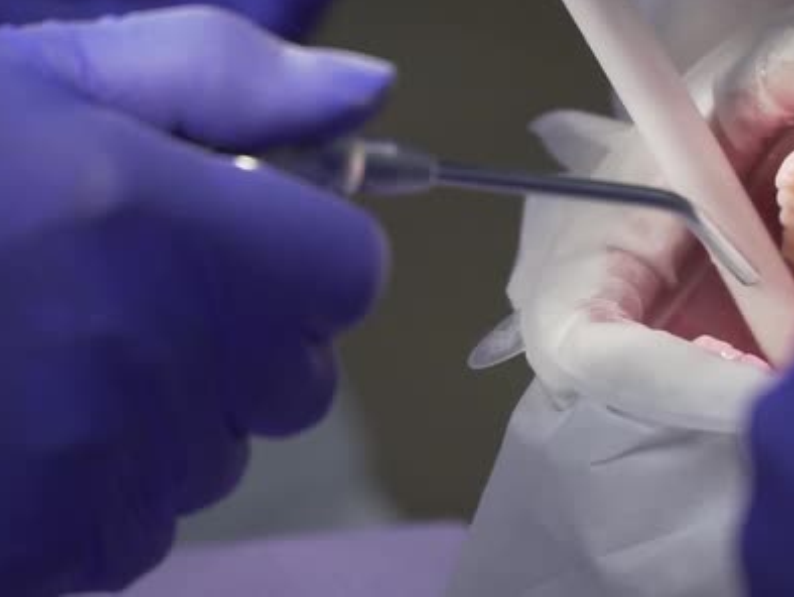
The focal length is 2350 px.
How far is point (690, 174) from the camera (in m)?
0.511
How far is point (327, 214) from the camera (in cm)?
46.8
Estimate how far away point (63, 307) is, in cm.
46.7
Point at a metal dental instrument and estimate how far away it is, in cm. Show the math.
Pixel: (436, 172)
Edges: (238, 160), (754, 269)
Size in the image = √((754 − 238)² + (269 − 160)²) = 527 px
Real size ≈ 10.5 cm
Distance from the camera = focal length × real size ÷ size in the image = 2350 × 10.5 ÷ 527 = 46.8 cm
